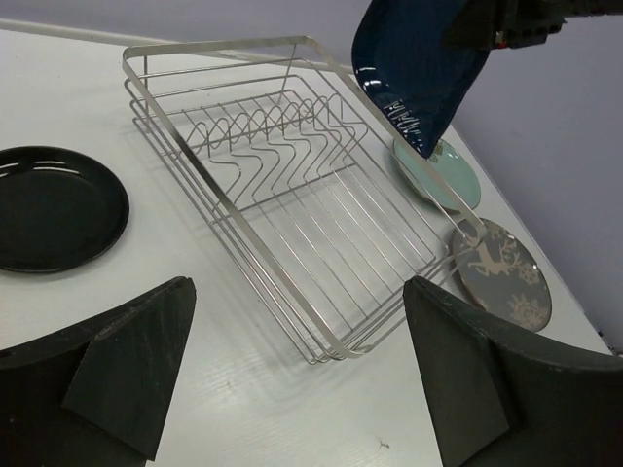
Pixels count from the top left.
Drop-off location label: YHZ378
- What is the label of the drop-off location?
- The drop-off location label is YHZ378.
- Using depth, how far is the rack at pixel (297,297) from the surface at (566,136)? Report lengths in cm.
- 70.3 centimetres
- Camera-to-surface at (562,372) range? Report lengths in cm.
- 5.5 centimetres
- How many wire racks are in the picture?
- There is one wire rack.
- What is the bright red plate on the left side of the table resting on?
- The plate on the left is black, not red; it rests on the white table.
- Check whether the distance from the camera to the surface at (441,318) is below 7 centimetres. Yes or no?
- no
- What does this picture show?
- A wire dish rack stands on a white table with several plates around it, and a dark blue dish is held above it by what looks like another gripper.
